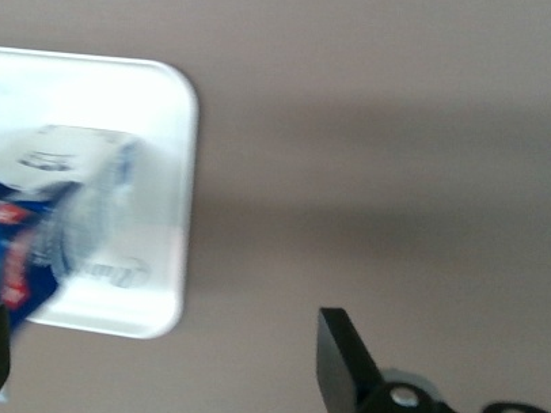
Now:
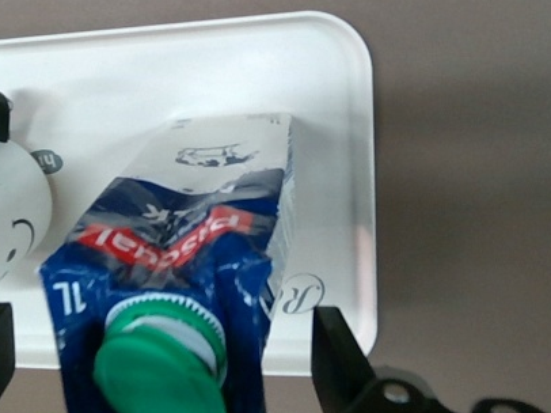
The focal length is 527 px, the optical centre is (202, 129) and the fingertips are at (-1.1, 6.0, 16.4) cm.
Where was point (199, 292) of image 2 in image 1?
out of view
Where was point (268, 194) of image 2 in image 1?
[48, 200]
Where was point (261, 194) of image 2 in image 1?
[44, 199]
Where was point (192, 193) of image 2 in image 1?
[15, 188]
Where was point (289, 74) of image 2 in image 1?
[140, 104]
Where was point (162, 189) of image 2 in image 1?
out of view
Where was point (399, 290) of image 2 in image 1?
[205, 279]
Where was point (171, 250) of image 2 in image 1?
out of view
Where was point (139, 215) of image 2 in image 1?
out of view
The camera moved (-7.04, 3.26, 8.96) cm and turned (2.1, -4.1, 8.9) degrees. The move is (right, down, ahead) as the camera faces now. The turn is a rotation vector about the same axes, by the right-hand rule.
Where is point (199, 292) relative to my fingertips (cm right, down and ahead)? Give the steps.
Match in image 1: out of view, so can't triangulate
Depth by eye ≈ 13.1 cm
Right of the camera = (x - centre x) × depth / focal length = (199 - 202) × 13.1 / 527 = -0.1 cm
Down from the camera = (y - centre y) × depth / focal length = (292 - 129) × 13.1 / 527 = 4.1 cm
From the fingertips = (right, down, depth) - fingertips = (-0.1, 4.1, 13.1) - (-1.1, 6.0, 16.4) = (1.0, -1.9, -3.3) cm
Would the fingertips close on that exact spot? no
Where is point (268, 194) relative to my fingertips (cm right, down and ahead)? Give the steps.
Match in image 1: (48, 200)
Lens distortion: small
Without the rotation = (48, 200) rotated by (-2.1, 4.1, -8.9) degrees = (101, 238)
Parallax in x = 101 - 268 = -167 px
Pixels from centre = 101 - 202 = -101 px
Depth = (focal length × move right - pixels from centre × move ahead) / parallax = (527 × (-7.04) - (-101) × 8.96) / (-167) = (-3710.08 - (-904.96)) / (-167) = -2805.12 / (-167) = 16.8 cm
Right of the camera = (x - centre x) × depth / focal length = (268 - 202) × 16.8 / 527 = 2.1 cm
Down from the camera = (y - centre y) × depth / focal length = (194 - 129) × 16.8 / 527 = 2.1 cm
From the fingertips = (right, down, depth) - fingertips = (2.1, 2.1, 16.8) - (-1.1, 6.0, 16.4) = (3.2, -3.9, 0.4) cm
Would the fingertips close on that exact spot? no
